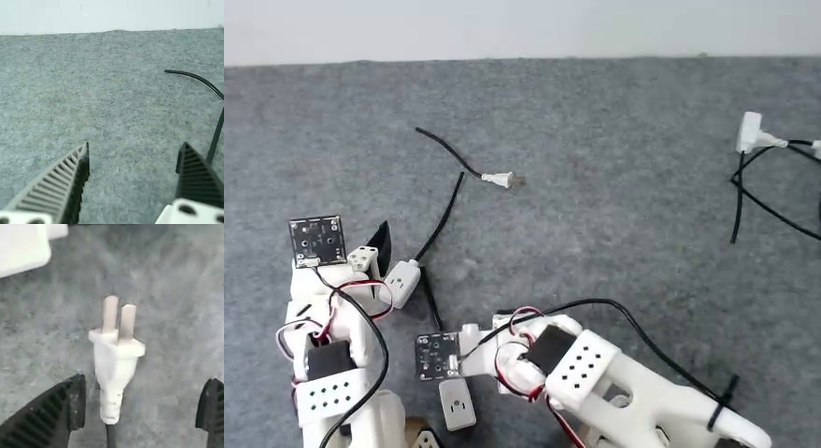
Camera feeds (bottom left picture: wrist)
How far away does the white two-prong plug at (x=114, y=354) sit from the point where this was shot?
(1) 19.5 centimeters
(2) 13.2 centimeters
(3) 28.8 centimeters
(2)
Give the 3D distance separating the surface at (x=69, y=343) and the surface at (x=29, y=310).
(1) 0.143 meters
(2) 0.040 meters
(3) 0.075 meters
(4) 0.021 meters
(4)
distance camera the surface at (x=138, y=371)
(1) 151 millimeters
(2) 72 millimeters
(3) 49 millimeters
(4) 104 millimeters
(1)
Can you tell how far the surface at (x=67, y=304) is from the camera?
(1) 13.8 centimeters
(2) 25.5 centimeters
(1)
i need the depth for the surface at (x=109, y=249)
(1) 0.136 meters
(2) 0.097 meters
(1)
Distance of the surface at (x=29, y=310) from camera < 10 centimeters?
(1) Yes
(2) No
(2)
